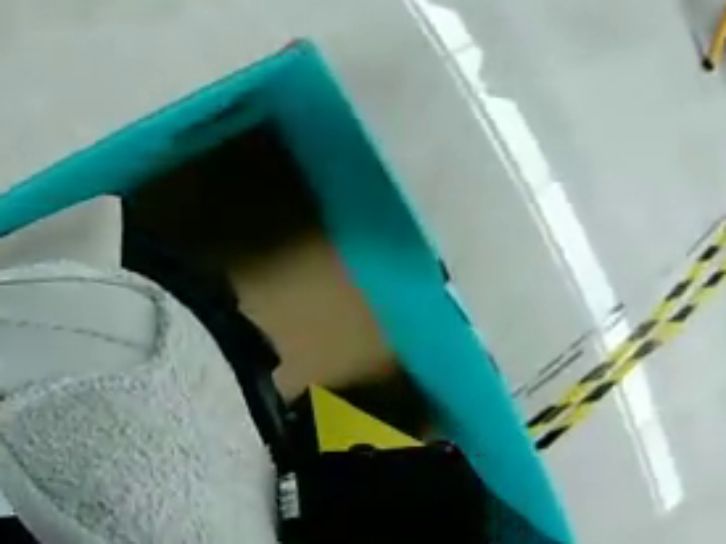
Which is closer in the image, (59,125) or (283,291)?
(283,291)

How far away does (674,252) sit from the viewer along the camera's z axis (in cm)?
139.1

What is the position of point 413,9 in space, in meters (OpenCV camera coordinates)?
(0.131, -0.594, 1.184)

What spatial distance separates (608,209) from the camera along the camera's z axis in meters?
1.33

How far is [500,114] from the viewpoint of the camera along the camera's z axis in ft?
4.08

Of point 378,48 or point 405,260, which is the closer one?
point 405,260

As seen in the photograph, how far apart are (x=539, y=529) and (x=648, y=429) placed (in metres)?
1.36

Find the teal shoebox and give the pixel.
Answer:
(410, 286)

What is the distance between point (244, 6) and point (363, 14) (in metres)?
0.27

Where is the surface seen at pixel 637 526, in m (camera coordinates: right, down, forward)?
(0.841, 0.776, 1.409)

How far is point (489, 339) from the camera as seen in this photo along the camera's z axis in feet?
4.12

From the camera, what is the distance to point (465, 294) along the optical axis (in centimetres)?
123.6

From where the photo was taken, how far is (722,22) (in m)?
1.37

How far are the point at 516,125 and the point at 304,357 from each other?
105.4 cm

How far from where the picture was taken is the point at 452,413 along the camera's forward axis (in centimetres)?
32.3

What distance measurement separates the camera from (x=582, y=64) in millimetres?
1302

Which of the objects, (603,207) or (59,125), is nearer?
(59,125)

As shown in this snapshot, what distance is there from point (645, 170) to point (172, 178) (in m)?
1.37
